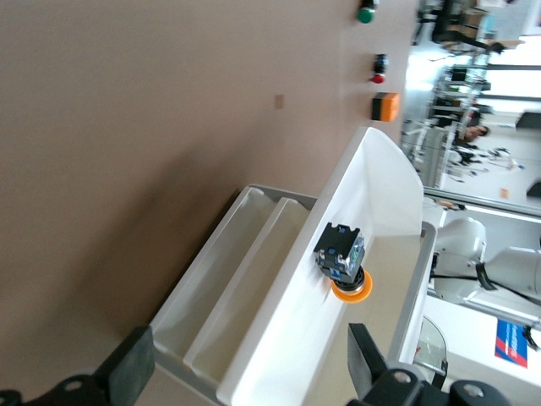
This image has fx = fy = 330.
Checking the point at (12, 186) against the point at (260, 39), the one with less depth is the point at (12, 186).
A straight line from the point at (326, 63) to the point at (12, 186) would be 0.613 m long.
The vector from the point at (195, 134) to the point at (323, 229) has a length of 0.224 m.
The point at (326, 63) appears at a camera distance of 0.692 m.
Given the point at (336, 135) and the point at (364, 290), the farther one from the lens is the point at (336, 135).
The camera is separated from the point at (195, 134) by 0.413 m.
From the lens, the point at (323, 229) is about 0.278 m away.
